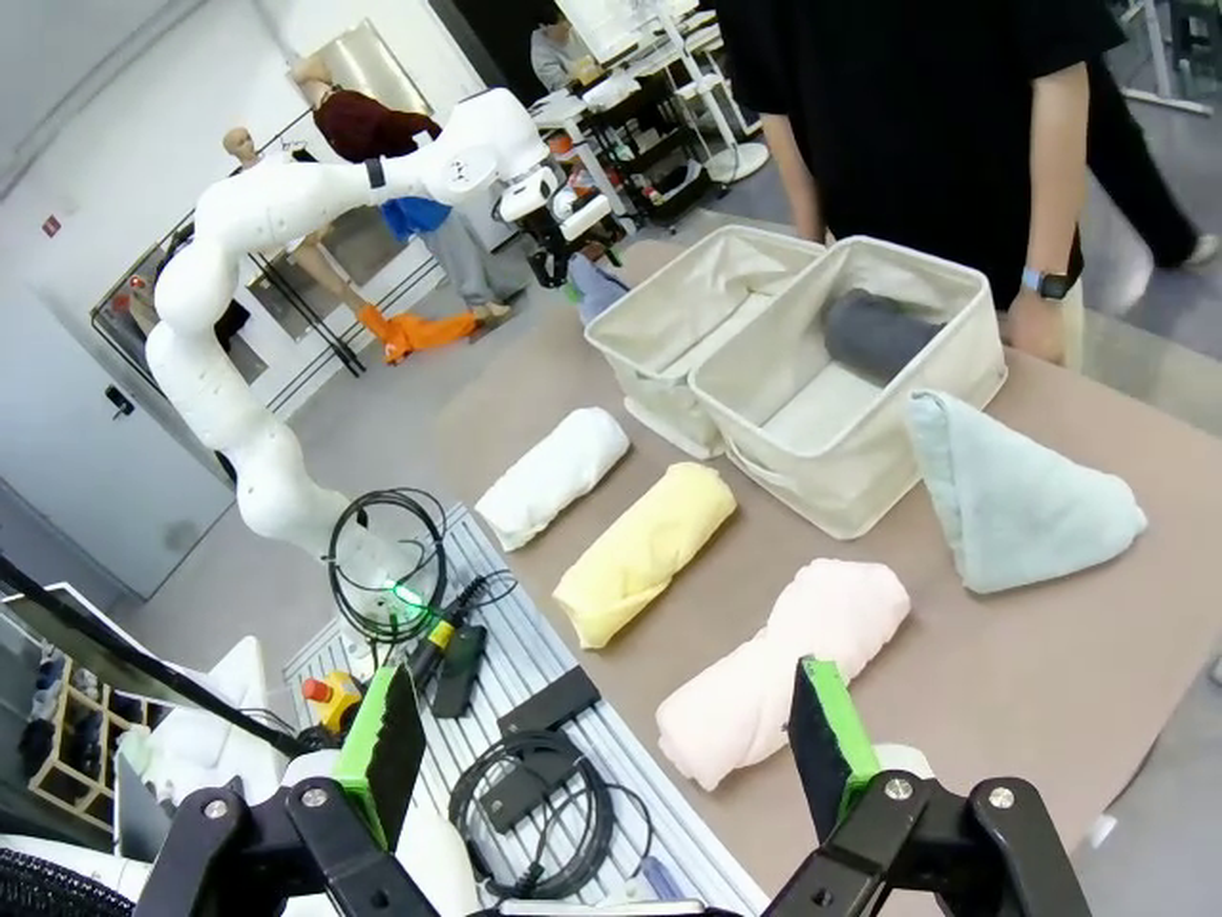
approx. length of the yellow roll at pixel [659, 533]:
21.2 cm
